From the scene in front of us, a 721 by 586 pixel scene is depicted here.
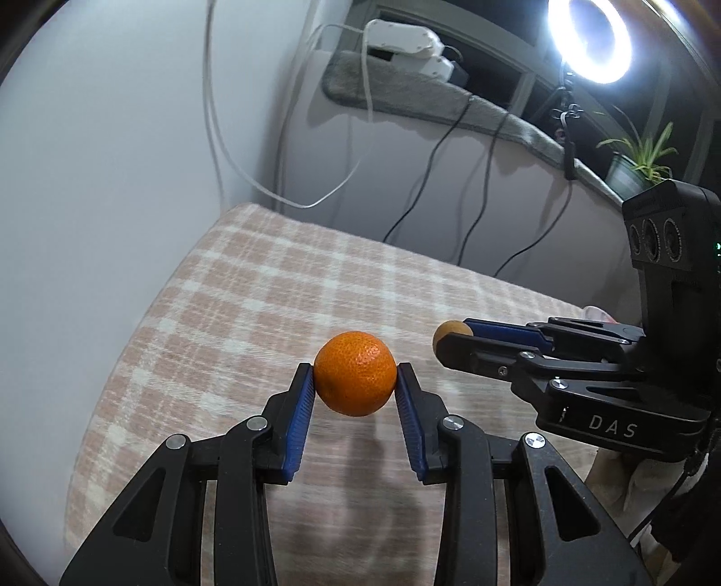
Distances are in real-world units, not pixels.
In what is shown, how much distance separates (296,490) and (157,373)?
101mm

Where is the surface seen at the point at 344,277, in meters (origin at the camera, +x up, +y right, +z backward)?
(0.019, -0.009, -0.227)

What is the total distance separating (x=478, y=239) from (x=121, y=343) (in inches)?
20.46

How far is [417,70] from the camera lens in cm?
28.8

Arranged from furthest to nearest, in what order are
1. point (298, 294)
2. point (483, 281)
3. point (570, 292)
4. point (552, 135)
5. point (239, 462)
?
point (570, 292) > point (552, 135) > point (483, 281) > point (298, 294) > point (239, 462)

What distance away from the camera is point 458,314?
0.231 meters

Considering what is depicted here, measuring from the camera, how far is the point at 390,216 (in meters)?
0.448

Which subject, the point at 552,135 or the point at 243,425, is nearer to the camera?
the point at 243,425

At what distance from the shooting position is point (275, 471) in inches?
2.45

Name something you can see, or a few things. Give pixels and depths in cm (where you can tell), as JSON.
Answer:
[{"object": "brown fruit", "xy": [450, 328], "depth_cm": 14.6}, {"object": "white wall", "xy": [112, 180]}, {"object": "ring light", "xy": [590, 38]}, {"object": "checked cloth", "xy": [280, 288], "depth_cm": 20.0}, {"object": "potted plant", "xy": [639, 157]}, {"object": "orange tangerine", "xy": [355, 373], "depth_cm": 10.3}]

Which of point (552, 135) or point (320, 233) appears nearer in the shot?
point (320, 233)

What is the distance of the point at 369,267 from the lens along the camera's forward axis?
0.245m

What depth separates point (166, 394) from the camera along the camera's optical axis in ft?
0.395

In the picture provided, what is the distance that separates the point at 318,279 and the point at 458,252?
1.167ft

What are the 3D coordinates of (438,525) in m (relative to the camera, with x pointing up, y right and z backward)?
(-0.121, 0.045, -0.107)

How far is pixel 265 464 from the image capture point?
2.49 inches

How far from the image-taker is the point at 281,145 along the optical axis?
0.368m

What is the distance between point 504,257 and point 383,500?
1.636ft
